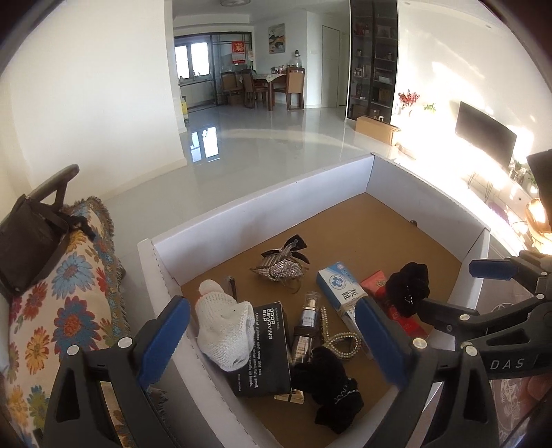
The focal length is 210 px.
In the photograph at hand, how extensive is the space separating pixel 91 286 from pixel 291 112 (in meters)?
3.98

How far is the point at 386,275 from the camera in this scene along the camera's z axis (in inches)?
11.85

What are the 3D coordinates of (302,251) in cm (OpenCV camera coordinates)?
(5.0, 2.0, 34.3)

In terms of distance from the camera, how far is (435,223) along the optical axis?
336mm

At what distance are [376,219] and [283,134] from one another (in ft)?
7.84

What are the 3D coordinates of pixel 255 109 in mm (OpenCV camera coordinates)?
(-311, -2630, 3720)

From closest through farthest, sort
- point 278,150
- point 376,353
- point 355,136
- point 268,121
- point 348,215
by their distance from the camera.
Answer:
point 376,353 < point 348,215 < point 278,150 < point 355,136 < point 268,121

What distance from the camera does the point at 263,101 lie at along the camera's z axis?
12.459ft

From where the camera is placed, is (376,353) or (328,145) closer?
(376,353)

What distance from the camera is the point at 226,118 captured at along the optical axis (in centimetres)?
321.4

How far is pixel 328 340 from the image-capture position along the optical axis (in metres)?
0.21

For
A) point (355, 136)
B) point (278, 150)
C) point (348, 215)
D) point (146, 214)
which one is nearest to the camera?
point (348, 215)

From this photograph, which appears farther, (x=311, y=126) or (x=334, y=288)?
(x=311, y=126)

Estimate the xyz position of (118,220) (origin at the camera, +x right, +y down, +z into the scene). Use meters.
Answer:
(-1.150, -0.143, 1.298)

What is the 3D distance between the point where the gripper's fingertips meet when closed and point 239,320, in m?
0.06

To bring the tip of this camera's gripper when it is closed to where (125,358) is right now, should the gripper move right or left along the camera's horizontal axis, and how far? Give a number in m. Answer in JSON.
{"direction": "left", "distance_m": 0.052}

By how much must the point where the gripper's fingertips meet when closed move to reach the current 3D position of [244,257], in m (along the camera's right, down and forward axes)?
(-0.043, -0.005, 0.204)

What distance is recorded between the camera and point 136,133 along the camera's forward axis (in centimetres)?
134.3

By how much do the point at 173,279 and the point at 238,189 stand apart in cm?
131.3

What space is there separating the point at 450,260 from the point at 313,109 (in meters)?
4.35

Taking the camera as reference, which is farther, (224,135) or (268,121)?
(268,121)

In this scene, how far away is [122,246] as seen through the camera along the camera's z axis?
3.619 feet

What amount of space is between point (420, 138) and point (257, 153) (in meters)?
2.16

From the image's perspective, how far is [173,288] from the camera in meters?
0.23

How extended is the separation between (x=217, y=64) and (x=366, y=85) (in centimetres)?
356.8

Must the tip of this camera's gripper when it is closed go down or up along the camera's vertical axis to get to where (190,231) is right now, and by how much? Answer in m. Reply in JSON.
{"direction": "up", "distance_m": 0.044}

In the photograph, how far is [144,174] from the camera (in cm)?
160.6
